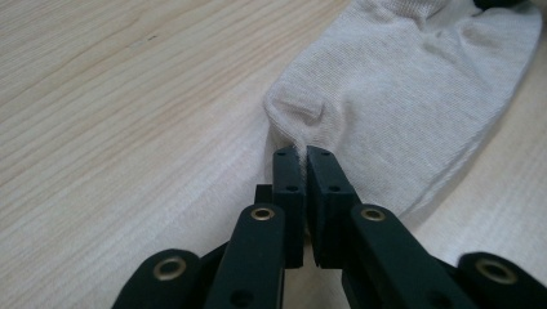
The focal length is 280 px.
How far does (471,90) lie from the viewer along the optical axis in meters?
0.12

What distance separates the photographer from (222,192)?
11.9 centimetres

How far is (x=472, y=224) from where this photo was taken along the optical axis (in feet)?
0.36

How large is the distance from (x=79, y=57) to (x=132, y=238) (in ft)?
0.38

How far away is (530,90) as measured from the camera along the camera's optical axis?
132mm

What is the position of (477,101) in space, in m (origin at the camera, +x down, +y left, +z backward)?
(-0.023, -0.088, -0.119)

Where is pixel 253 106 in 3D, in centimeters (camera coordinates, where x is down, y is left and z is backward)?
(-2.4, 1.0, -13.9)

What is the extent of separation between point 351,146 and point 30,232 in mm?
133

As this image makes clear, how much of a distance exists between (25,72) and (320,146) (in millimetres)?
165

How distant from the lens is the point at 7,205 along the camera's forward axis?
117 millimetres

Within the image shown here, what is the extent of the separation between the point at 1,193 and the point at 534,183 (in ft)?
0.74

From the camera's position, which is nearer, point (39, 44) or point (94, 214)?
point (94, 214)

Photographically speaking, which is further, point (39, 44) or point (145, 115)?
point (39, 44)

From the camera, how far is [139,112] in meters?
0.14

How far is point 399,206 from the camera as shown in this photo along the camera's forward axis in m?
0.10

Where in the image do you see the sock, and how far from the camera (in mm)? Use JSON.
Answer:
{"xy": [400, 97], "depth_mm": 122}

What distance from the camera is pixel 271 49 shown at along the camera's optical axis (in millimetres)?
157

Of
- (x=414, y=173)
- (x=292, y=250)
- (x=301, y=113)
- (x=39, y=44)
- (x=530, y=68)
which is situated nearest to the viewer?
(x=292, y=250)
